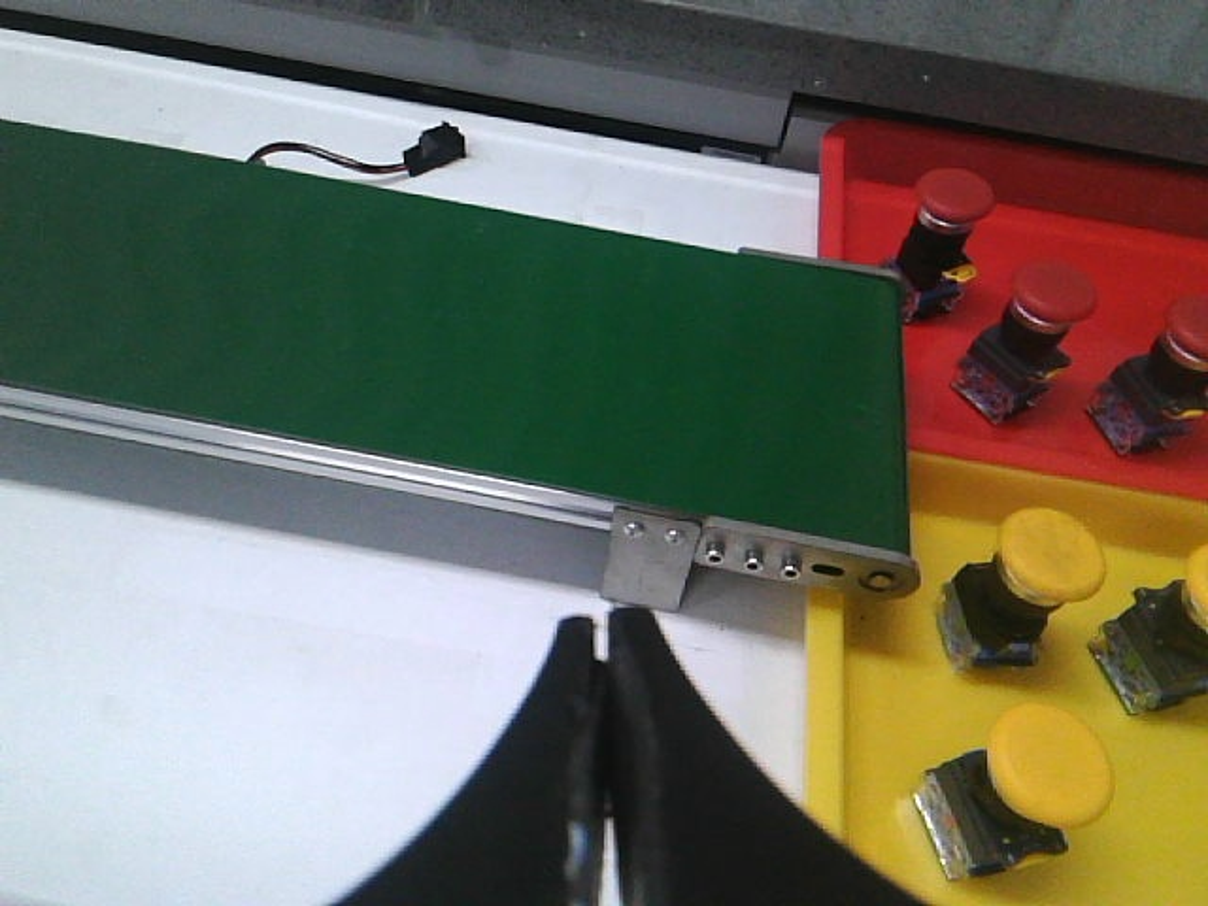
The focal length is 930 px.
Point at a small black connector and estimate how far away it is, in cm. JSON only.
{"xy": [442, 142], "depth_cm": 56.0}
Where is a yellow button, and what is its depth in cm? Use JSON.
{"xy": [1050, 769], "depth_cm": 28.6}
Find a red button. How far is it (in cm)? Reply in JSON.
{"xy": [954, 193], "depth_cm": 46.0}
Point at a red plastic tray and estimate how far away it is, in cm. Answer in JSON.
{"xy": [1125, 221], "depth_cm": 57.6}
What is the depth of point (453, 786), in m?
0.34
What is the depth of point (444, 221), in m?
0.43
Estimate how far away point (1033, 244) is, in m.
0.56
